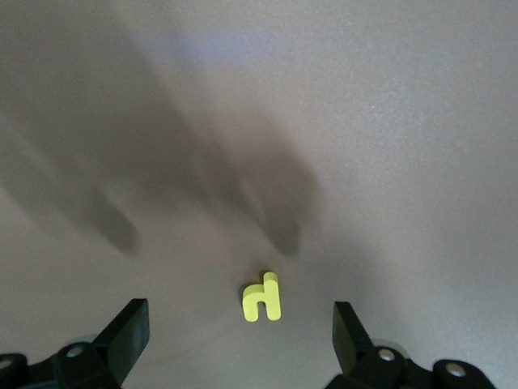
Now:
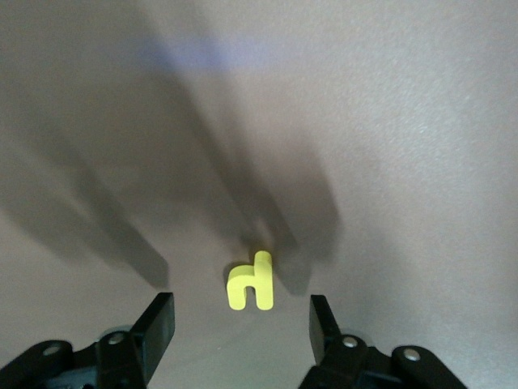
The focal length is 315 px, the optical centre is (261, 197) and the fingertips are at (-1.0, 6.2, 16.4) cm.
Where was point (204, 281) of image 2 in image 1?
[220, 297]
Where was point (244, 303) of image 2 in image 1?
[257, 315]
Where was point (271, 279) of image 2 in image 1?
[278, 295]
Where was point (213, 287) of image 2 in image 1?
[229, 302]
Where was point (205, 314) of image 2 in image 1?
[225, 326]
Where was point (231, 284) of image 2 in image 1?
[245, 300]
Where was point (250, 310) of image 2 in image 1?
[262, 320]
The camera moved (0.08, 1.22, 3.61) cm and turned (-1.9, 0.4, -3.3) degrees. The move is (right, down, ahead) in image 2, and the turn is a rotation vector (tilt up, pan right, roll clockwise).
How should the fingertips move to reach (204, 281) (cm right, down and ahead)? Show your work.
Match in image 1: (220, 297)
Lens distortion: small
With the camera's turn undone = (220, 297) rotated by (1.9, -0.4, 3.3) degrees = (213, 283)
Shift in x = 213 - 204 = 9 px, too small to triangulate
Depth ~ 16.4 cm
Right of the camera = (x - centre x) * depth / focal length = (204 - 261) * 16.4 / 315 = -3.0 cm
Down from the camera = (y - centre y) * depth / focal length = (281 - 197) * 16.4 / 315 = 4.4 cm
Offset = (right, down, depth) - fingertips = (-3.0, 4.4, 16.4) - (-1.0, 6.2, 16.4) = (-2.0, -1.8, 0.0) cm
Between the fingers? no
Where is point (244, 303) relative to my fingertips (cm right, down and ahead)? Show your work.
Match in image 1: (257, 315)
Lens distortion: small
With the camera's turn undone = (257, 315) rotated by (1.9, -0.4, 3.3) degrees = (248, 303)
Shift in x = 248 - 244 = 4 px, too small to triangulate
Depth ~ 16.2 cm
Right of the camera = (x - centre x) * depth / focal length = (244 - 261) * 16.2 / 315 = -0.9 cm
Down from the camera = (y - centre y) * depth / focal length = (303 - 197) * 16.2 / 315 = 5.5 cm
Offset = (right, down, depth) - fingertips = (-0.9, 5.5, 16.2) - (-1.0, 6.2, 16.4) = (0.1, -0.7, -0.2) cm
Between the fingers? yes
